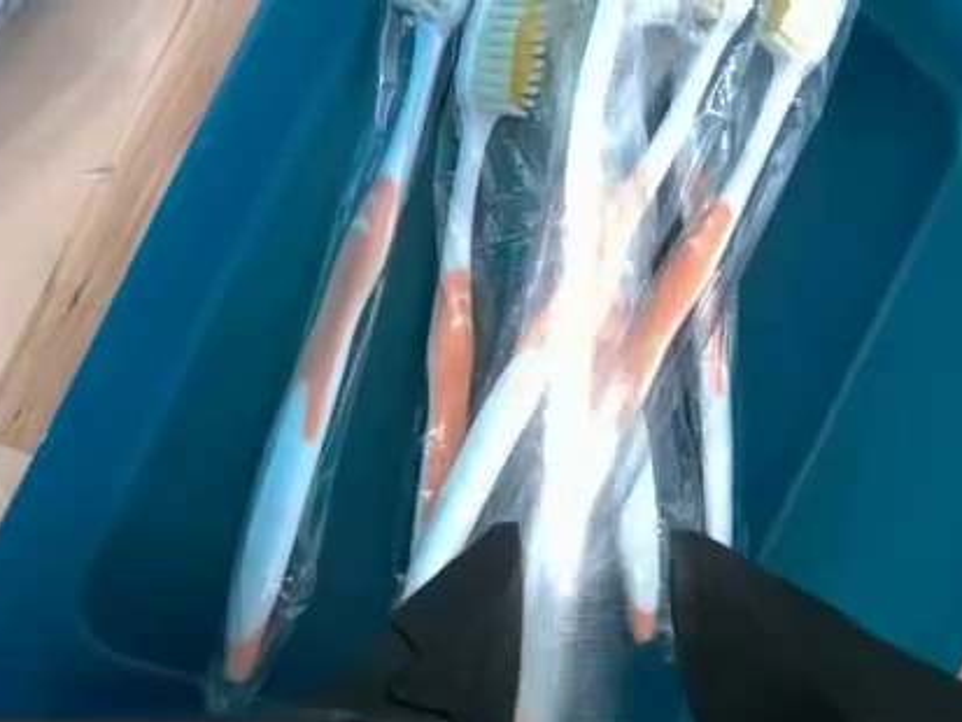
With 20 cm more along my pointing direction, would I still be short of the wrapped toothbrush at x=581, y=397? -> No
